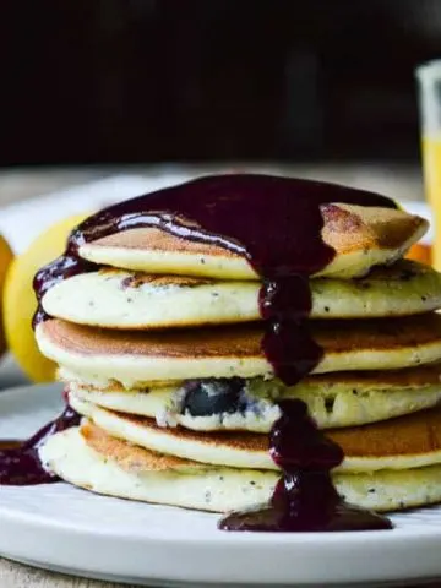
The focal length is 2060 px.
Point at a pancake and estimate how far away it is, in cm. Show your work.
Position in the image: (218, 262)
Endpoints: (83, 257), (426, 228)
Size in the image = sqrt((426 - 83)^2 + (257 - 228)^2) = 344 px
True size: about 9.0 cm
Depth = focal length * true size / size in the image = 2060 * 9.0 / 344 = 53.9 cm
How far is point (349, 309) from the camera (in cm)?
52.9
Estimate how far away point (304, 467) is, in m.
0.529
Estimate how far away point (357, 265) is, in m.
0.533
